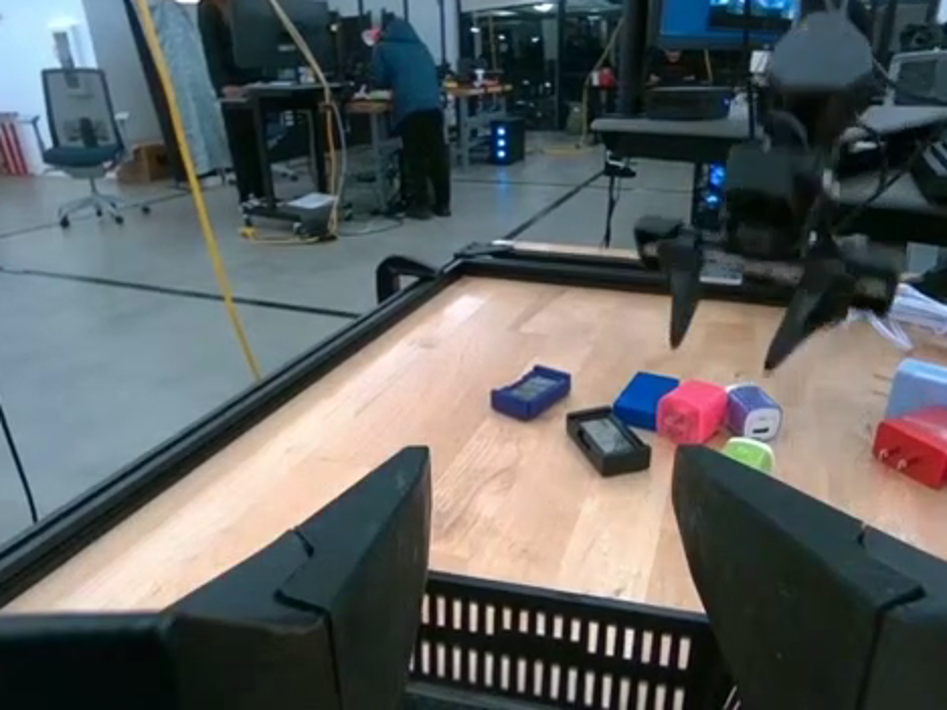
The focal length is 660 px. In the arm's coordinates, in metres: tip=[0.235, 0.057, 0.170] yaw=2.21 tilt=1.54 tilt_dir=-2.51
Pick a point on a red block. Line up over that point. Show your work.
Red block: at (925, 437)
Going straight down, the gripper lands: below the picture
Error right in the picture: about 0.261 m
Error up in the picture: about 0.262 m
Picture right, in the arm's axes = (cos(yaw), sin(yaw)) = (cos(2.21), sin(2.21)) = (-0.597, 0.803)
Picture up, in the arm's axes = (-sin(yaw), cos(yaw)) = (-0.803, -0.597)
Move = error right * picture right + error up * picture up = 0.261 * (-0.597, 0.803) + 0.262 * (-0.803, -0.597) = (-0.366, 0.053) m
New position = tip + move = (0.235, 0.057) + (-0.366, 0.053) = (-0.131, 0.110) m
Length of the move = sqrt((-0.366)^2 + 0.053^2) = 0.370 m
Lined up already (within 0.02 m)? 0.370 >= 0.02, so no
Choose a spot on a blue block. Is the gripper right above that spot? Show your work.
Blue block: at (931, 385)
Going straight down, the gripper lands: below the picture
Error right in the picture: about 0.285 m
Error up in the picture: about 0.301 m
Picture right, in the arm's axes = (cos(yaw), sin(yaw)) = (cos(2.21), sin(2.21)) = (-0.597, 0.803)
Picture up, in the arm's axes = (-sin(yaw), cos(yaw)) = (-0.803, -0.597)
Move = error right * picture right + error up * picture up = 0.285 * (-0.597, 0.803) + 0.301 * (-0.803, -0.597) = (-0.412, 0.049) m
New position = tip + move = (0.235, 0.057) + (-0.412, 0.049) = (-0.177, 0.106) m
Length of the move = sqrt((-0.412)^2 + 0.049^2) = 0.415 m
Lined up (within 0.02 m)? 0.415 >= 0.02, so no
